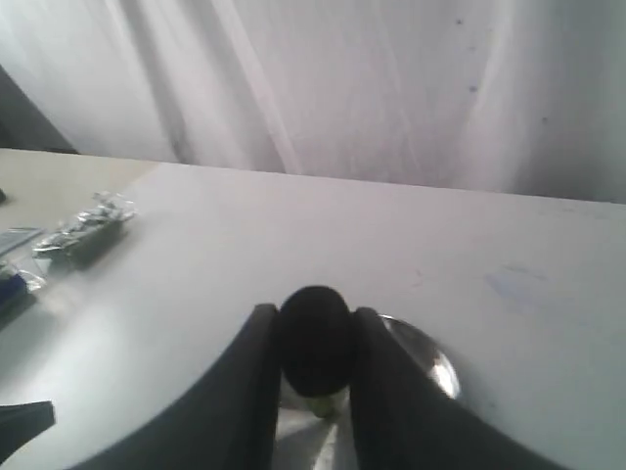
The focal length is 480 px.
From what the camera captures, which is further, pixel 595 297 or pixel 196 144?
pixel 196 144

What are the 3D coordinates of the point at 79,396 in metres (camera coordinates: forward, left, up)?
(0.706, 0.337, -0.263)

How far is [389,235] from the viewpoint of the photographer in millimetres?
762

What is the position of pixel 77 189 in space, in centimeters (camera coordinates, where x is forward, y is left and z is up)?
(148.3, 71.5, 7.7)

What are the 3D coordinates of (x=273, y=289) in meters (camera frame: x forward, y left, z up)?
(0.749, 0.060, -0.116)

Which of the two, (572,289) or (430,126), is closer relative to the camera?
(572,289)

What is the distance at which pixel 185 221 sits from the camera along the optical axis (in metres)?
1.04

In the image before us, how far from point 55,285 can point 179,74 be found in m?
0.60

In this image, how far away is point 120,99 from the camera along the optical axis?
4.978 feet

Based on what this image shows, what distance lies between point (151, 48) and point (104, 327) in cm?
76.0

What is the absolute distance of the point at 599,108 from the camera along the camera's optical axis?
2.269 ft

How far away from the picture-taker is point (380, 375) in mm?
80

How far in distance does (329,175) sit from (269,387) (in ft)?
3.64

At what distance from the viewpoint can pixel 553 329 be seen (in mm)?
534

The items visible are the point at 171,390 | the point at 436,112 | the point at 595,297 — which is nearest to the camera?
the point at 595,297

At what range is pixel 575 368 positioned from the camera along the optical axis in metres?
0.49

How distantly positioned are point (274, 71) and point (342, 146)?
0.722ft

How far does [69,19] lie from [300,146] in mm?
798

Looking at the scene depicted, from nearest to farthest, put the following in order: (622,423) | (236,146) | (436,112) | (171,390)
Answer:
(622,423) → (171,390) → (436,112) → (236,146)

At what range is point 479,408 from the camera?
19.09 inches

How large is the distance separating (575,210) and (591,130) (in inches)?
5.30

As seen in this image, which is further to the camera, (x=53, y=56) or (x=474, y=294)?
(x=53, y=56)

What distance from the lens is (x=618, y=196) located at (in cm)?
76.5
